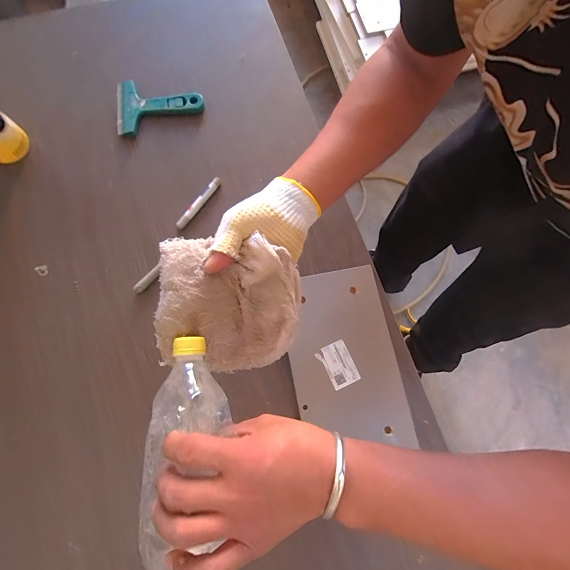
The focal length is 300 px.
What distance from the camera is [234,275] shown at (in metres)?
0.312

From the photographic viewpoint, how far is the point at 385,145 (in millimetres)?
357

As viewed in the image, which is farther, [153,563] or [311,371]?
[311,371]

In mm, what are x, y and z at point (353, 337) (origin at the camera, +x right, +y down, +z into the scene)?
(99, 76, 433)

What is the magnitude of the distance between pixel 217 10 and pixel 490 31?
57.7 cm

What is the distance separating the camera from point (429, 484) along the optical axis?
0.729 feet

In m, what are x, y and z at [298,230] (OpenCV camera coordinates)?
(0.015, -0.061, 0.334)

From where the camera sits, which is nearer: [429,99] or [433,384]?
[429,99]

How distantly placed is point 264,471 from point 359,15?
1331 millimetres

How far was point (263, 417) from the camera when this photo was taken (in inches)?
10.67

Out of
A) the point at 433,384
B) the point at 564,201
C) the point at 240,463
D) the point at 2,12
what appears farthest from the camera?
the point at 2,12

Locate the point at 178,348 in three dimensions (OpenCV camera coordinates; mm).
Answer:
(-102, 60, 284)

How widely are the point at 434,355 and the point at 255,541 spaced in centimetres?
82.3

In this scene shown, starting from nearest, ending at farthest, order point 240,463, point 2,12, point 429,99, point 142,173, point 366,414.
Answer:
1. point 240,463
2. point 429,99
3. point 366,414
4. point 142,173
5. point 2,12

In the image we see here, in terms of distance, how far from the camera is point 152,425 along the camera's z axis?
0.294m

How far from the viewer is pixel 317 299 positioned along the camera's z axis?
1.461 ft

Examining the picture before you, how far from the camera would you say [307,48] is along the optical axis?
1228mm

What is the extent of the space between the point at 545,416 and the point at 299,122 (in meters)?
1.274

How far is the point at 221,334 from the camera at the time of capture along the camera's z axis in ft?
1.048

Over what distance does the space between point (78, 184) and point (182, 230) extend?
0.181m

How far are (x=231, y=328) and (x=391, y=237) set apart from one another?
583 mm

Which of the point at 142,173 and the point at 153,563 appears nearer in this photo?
the point at 153,563

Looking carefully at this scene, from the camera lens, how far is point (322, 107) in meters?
1.302
